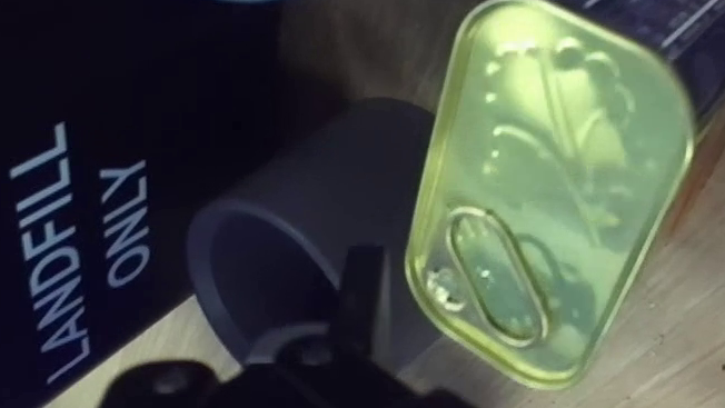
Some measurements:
Query: What's the camera's distance to the surface at (534, 108)?
Result: 16.0 centimetres
Query: Estimate how far from the lens the surface at (379, 15) is.
Result: 29.9 centimetres
Query: Can you tell how far the surface at (556, 275) is from the camera?
Result: 17.5 centimetres
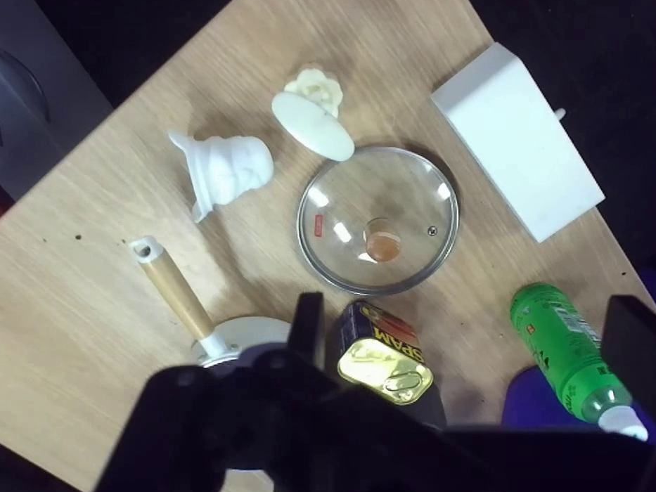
Query: What's the camera's distance to the surface at (432, 320)?
Result: 59.0 centimetres
Query: Estimate how far from the lens the surface at (72, 422) is.
Result: 64.1 centimetres
Query: Can you tell how far the surface at (451, 76) is from the camera?
Result: 46.6 centimetres
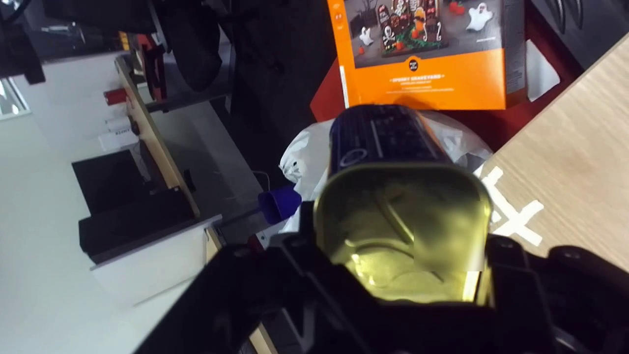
Query: What's the camera's distance to the surface at (431, 104)?
Result: 56.3 centimetres
Query: Estimate how far from the lens the surface at (299, 66) is.
Result: 185.8 centimetres
Query: Can you tell how far the surface at (51, 176) is from the camera?
Result: 264.5 centimetres
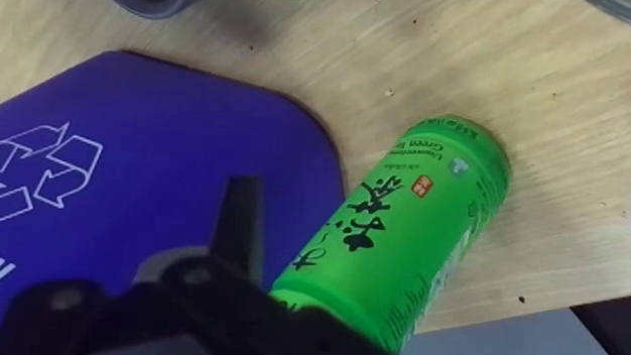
Query: What's the camera's distance to the surface at (609, 58)?
Result: 32.4 centimetres
Query: Estimate how far from the lens the surface at (12, 269) is.
Result: 34.1 centimetres
Query: Can you tell how far the surface at (137, 152) is from the camera?
Result: 41.1 centimetres
